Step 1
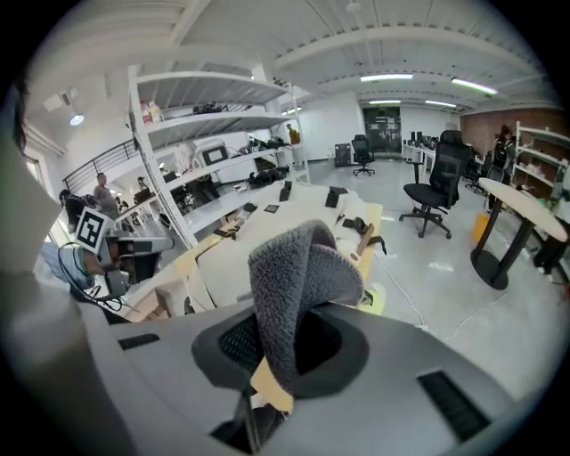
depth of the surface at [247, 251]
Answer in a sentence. The image puts the surface at [247, 251] at a depth of 29.2 centimeters.
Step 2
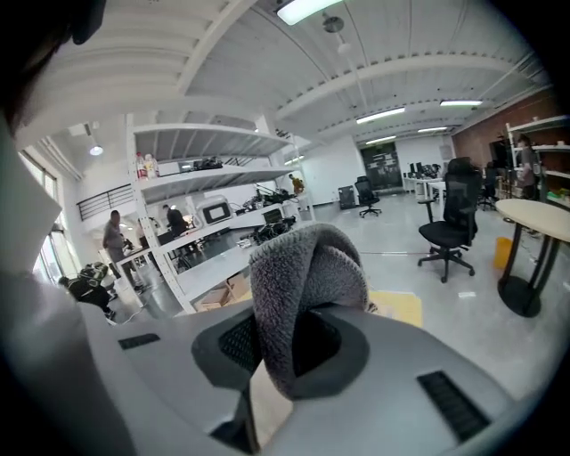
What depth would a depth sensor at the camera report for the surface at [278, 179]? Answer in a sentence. Relative to the camera, the surface at [278, 179] sits at a depth of 224.4 centimeters.
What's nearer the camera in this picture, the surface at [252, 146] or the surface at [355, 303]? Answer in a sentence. Of the two, the surface at [252, 146] and the surface at [355, 303], the one nearest the camera is the surface at [355, 303].
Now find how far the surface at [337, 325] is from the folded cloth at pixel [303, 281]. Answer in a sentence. Between the folded cloth at pixel [303, 281] and the surface at [337, 325], the distance is 3.1 centimeters.
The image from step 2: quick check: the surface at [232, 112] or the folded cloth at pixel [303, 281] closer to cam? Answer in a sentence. The nearer to the camera, of the surface at [232, 112] and the folded cloth at pixel [303, 281], is the folded cloth at pixel [303, 281].
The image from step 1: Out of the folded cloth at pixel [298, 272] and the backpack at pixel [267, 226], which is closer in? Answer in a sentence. Weighing the folded cloth at pixel [298, 272] against the backpack at pixel [267, 226] for camera distance, the nearer is the folded cloth.
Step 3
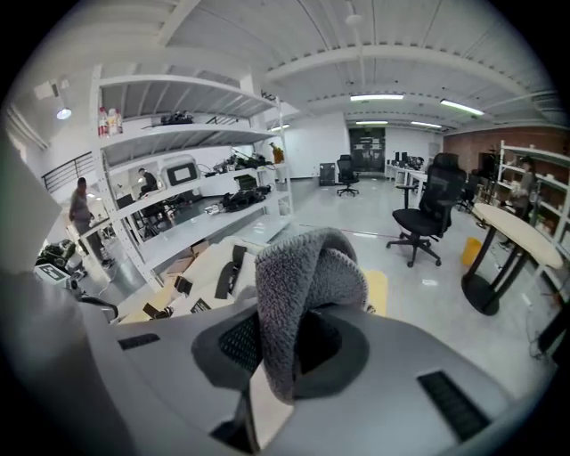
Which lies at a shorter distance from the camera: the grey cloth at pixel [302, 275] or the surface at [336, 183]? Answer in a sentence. Of the grey cloth at pixel [302, 275] and the surface at [336, 183], the shallower in depth is the grey cloth at pixel [302, 275].
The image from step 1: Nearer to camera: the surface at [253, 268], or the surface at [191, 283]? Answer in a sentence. From the camera's viewpoint, the closer of the surface at [253, 268] and the surface at [191, 283] is the surface at [253, 268].
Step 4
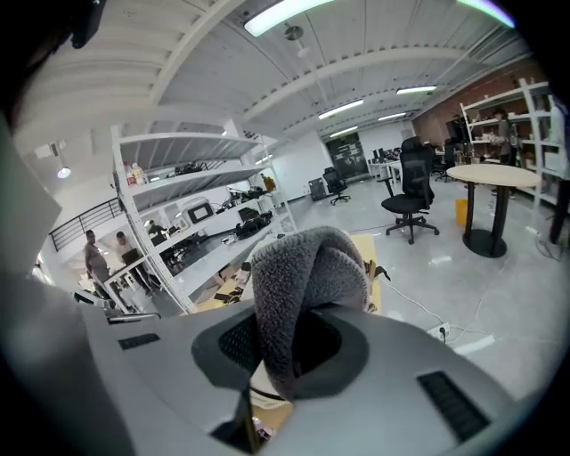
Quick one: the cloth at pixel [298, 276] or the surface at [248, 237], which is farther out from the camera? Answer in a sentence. Depth comparison of the surface at [248, 237] and the cloth at pixel [298, 276]: the farther is the surface at [248, 237].
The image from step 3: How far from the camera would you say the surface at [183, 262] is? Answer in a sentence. In camera coordinates, the surface at [183, 262] has a depth of 119.9 centimeters.
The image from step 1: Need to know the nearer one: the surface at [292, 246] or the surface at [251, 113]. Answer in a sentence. For the surface at [292, 246] versus the surface at [251, 113], closer to the camera is the surface at [292, 246].
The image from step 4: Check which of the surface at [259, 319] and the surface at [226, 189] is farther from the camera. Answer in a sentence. Measured from the camera, the farther of the surface at [259, 319] and the surface at [226, 189] is the surface at [226, 189].
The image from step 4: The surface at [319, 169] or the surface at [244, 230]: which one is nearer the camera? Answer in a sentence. For the surface at [319, 169] versus the surface at [244, 230], closer to the camera is the surface at [244, 230].
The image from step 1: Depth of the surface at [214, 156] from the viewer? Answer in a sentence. Judging by eye, the surface at [214, 156] is 109.3 centimeters from the camera.
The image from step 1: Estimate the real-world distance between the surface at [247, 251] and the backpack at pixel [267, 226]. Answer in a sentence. The Euclidean distance from the surface at [247, 251] to the backpack at pixel [267, 226] measures 8.6 centimeters.
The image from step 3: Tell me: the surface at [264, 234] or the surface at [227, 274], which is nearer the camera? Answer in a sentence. The nearer to the camera, of the surface at [264, 234] and the surface at [227, 274], is the surface at [227, 274].
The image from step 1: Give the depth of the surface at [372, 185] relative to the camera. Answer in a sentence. From where the picture was taken, the surface at [372, 185] is about 256.6 centimeters away.
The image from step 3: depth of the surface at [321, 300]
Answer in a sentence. The depth at the surface at [321, 300] is 8.2 centimeters.
